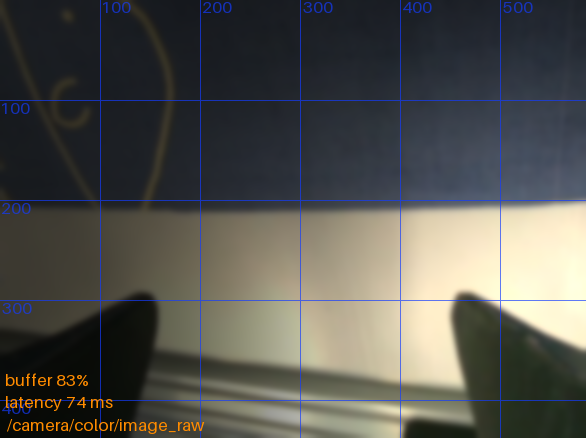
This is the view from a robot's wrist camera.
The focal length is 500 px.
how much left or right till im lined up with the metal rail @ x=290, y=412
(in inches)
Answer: 0.7 inches to the left.
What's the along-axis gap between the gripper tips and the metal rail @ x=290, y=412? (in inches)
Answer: 2.8 inches.
